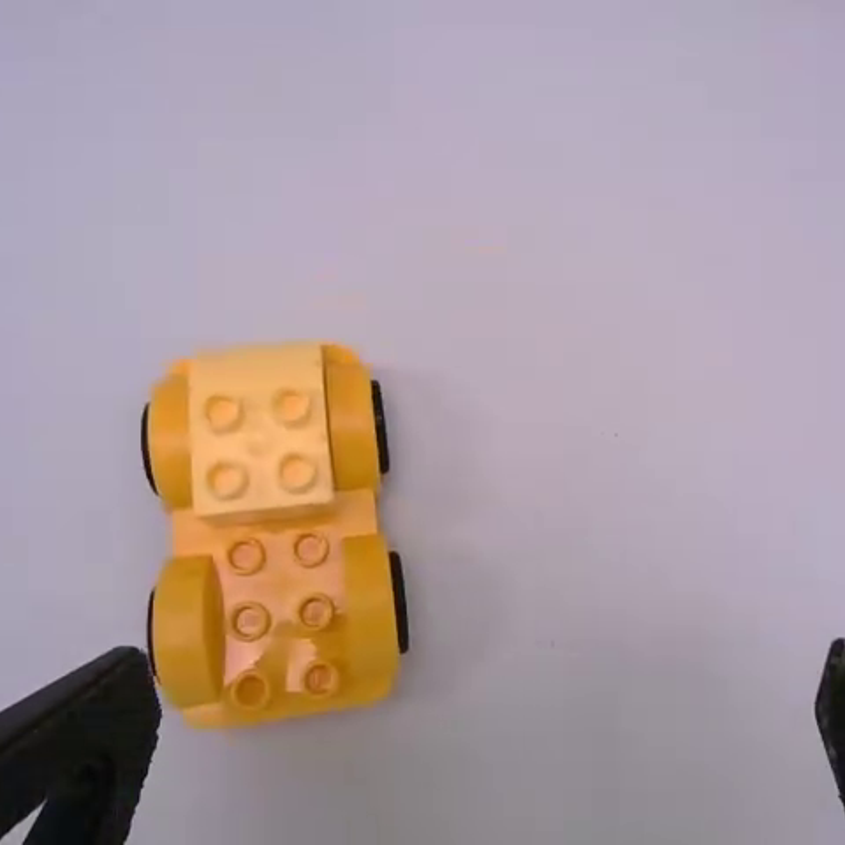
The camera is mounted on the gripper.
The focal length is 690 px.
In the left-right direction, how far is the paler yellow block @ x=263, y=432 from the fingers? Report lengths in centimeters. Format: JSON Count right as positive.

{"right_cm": -5.3}

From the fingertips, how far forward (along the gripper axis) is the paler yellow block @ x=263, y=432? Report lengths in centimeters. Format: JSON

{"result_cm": 7.8}

